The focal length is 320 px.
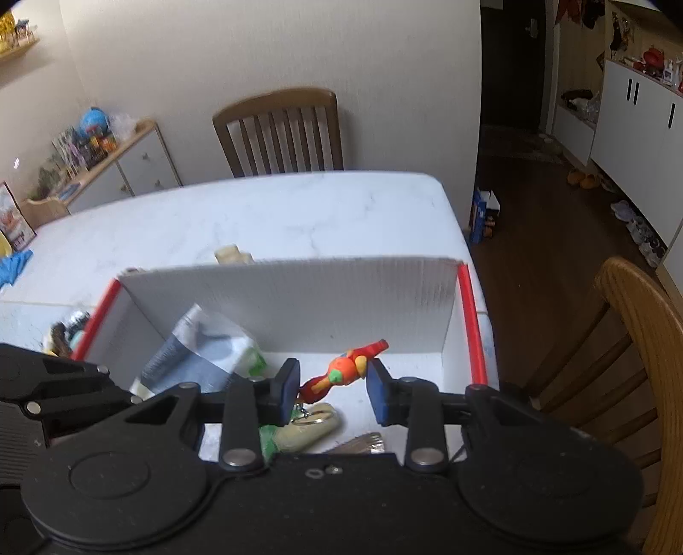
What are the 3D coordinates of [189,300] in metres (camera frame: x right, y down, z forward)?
(-0.120, 0.007, 0.243)

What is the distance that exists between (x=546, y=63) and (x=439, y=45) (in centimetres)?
197.4

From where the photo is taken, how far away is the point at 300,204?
1.476 ft

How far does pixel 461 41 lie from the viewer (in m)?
0.76

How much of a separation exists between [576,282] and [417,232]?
129.1 cm

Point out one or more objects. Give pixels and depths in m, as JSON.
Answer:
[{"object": "white marble table", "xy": [256, 214], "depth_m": 0.451}, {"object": "box", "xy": [299, 295], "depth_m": 0.228}]

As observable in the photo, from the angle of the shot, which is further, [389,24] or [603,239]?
[603,239]

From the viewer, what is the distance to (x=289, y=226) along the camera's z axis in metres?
0.42

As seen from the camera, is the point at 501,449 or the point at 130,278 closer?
the point at 501,449

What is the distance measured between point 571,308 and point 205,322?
4.617 ft

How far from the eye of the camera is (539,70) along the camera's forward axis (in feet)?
5.74

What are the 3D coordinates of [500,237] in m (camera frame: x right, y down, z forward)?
(0.823, -0.270, 1.416)

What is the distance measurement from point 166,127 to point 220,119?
0.33m

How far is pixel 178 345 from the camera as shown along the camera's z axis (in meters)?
0.22

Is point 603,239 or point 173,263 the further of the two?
point 603,239

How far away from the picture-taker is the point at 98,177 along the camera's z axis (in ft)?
2.60

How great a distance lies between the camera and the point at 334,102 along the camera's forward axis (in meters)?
0.90

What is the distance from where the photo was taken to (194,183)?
4.222ft
